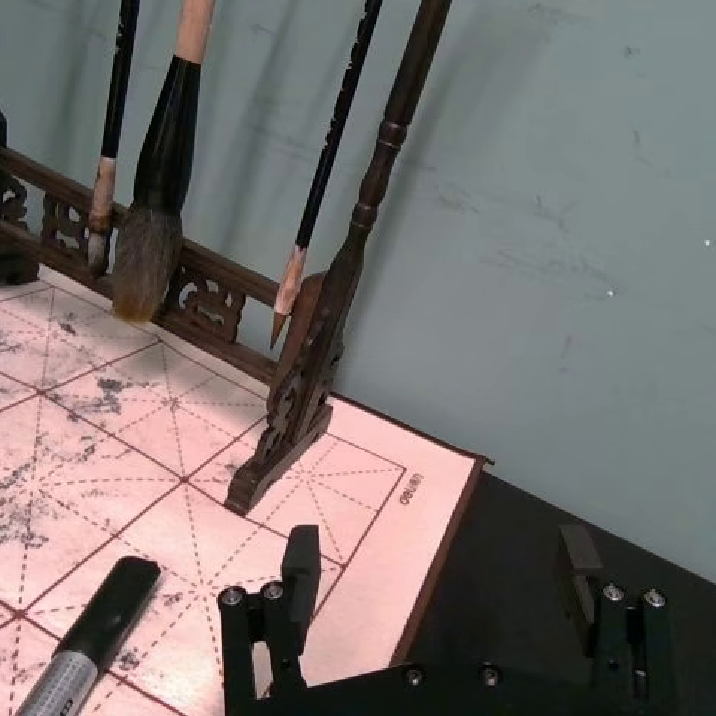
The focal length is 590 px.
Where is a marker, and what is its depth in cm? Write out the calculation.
Location: (88, 646)
Opposite edges: (69, 628), (113, 658)
Size in the image = √((113 - 69)² + (658 - 628)²) = 53 px
Actual size ≈ 2.0 cm
Distance = focal length × actual size / size in the image = 590 × 2.0 / 53 = 22.3 cm
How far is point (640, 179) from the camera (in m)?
0.350
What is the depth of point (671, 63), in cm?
32.6
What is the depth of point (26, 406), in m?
0.318
